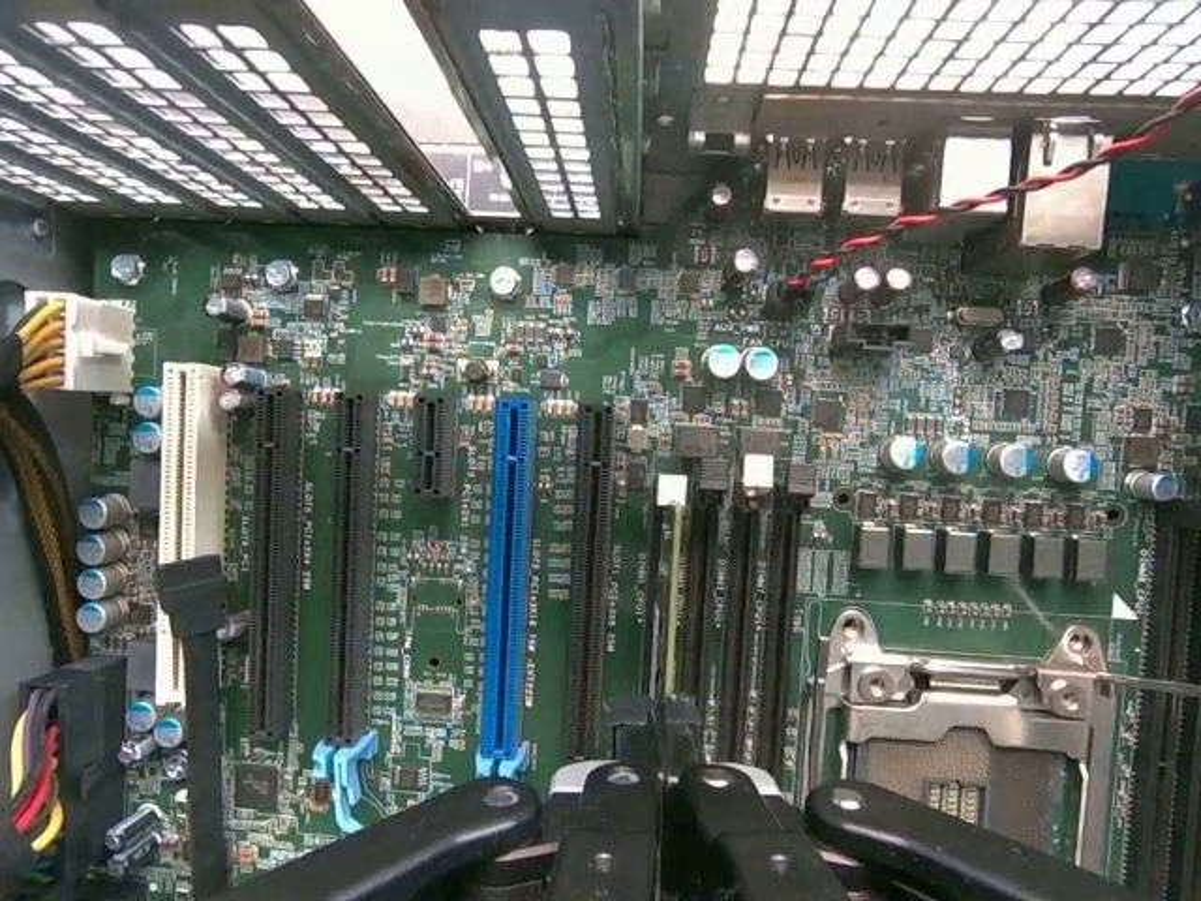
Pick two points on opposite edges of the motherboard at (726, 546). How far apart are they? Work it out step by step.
True size ≈ 26.6 cm
Edges: (124, 559), (1155, 538)
Size in the image = √((1155 - 124)² + (559 - 538)²) = 1031 px
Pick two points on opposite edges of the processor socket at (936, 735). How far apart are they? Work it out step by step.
True size ≈ 7.6 cm
Edges: (808, 725), (1112, 751)
Size in the image = √((1112 - 808)² + (751 - 725)²) = 305 px
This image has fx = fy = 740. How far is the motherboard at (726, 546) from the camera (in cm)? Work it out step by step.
Depth = focal length · true size / size in the image = 740 · 26.6 / 1031 = 19.1 cm
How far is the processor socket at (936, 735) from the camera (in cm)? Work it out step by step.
Depth = focal length · true size / size in the image = 740 · 7.6 / 305 = 18.4 cm
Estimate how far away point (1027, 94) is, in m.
0.144
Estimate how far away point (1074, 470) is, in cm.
17.5
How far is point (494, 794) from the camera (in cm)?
9.3
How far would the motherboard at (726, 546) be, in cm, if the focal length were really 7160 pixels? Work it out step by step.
Depth = focal length · true size / size in the image = 7160 · 26.6 / 1031 = 184.7 cm
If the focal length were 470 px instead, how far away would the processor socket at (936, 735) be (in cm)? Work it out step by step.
Depth = focal length · true size / size in the image = 470 · 7.6 / 305 = 11.7 cm
